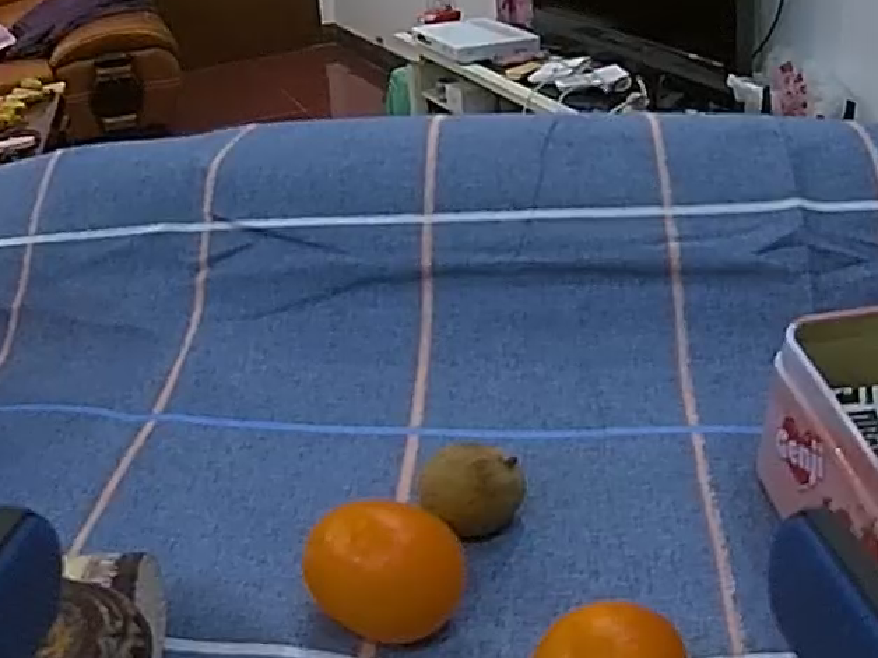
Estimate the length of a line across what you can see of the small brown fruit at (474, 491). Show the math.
True size: about 2.8 cm
Endpoints: (423, 465), (516, 512)
Size in the image = sqrt((516 - 423)^2 + (512 - 465)^2) = 104 px
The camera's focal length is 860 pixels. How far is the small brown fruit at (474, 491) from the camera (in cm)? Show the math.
Distance from the camera = focal length * true size / size in the image = 860 * 2.8 / 104 = 23.2 cm
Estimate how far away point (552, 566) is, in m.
0.216
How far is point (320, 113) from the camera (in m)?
3.354
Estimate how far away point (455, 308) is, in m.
0.308
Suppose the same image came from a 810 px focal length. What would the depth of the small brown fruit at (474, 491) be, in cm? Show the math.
Distance from the camera = focal length * true size / size in the image = 810 * 2.8 / 104 = 21.8 cm
